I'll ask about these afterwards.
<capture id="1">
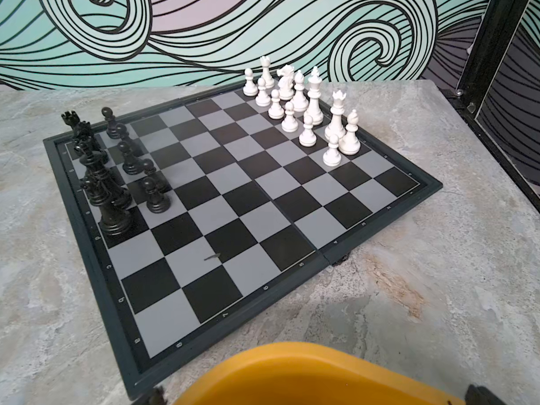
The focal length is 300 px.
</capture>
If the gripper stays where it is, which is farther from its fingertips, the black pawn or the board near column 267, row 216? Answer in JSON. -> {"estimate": "black pawn"}
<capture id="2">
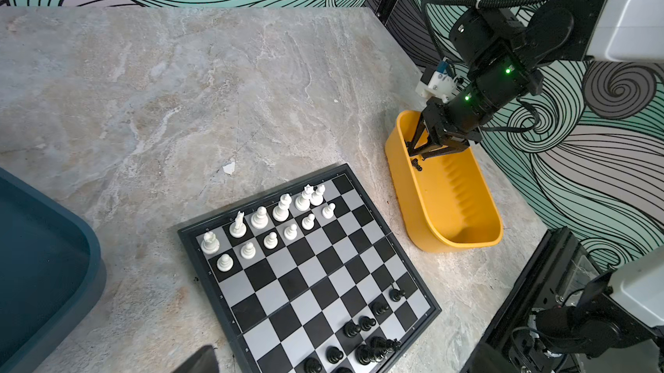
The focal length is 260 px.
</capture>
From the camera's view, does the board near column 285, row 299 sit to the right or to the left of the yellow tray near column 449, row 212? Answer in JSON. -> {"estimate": "left"}
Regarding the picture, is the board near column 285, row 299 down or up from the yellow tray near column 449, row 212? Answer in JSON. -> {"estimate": "down"}
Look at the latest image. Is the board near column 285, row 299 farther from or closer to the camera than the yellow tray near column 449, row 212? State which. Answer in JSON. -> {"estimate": "closer"}
